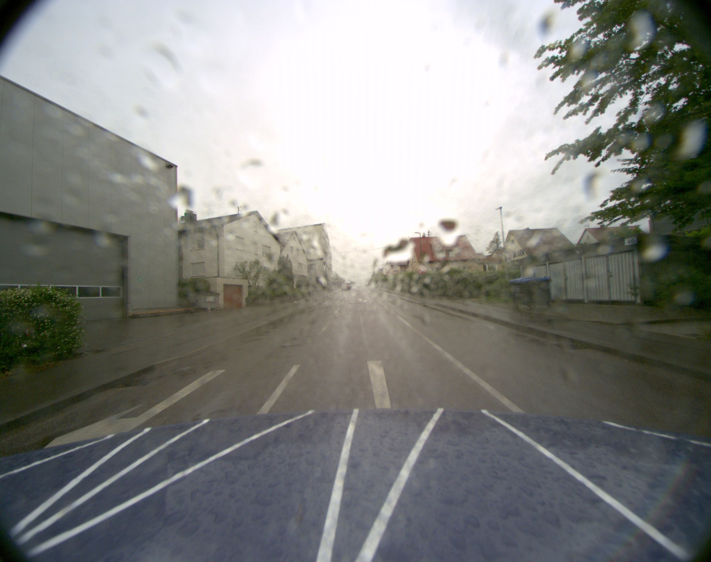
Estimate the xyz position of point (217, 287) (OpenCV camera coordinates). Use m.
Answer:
(-11.37, 0.32, 20.45)

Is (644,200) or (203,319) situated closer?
(644,200)

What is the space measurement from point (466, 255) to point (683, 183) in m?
40.8

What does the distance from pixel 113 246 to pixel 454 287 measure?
24077 mm

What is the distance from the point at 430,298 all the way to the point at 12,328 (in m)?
20.8

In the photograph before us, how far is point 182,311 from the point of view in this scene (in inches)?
668

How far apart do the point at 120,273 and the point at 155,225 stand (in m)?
3.79

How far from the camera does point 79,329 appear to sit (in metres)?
5.67

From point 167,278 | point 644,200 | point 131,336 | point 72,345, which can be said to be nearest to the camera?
point 72,345

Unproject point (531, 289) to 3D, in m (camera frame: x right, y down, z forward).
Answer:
(6.80, 0.20, 9.72)

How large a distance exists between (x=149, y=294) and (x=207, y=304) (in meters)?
3.45

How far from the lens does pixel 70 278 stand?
42.6ft

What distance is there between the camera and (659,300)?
7.22 m

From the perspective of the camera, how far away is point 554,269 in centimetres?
1115

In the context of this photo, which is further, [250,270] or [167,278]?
[250,270]

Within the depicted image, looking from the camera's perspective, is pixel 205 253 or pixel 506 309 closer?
pixel 506 309

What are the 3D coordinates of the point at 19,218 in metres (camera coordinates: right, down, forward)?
(-15.06, -2.91, 11.15)

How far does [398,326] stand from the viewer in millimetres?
9197

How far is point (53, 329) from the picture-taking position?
210 inches

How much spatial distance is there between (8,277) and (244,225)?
17899 millimetres

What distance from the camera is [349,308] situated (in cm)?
1650

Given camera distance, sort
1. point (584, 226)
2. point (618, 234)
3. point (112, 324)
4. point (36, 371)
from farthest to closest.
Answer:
point (618, 234) > point (112, 324) > point (584, 226) > point (36, 371)

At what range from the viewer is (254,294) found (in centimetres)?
2457
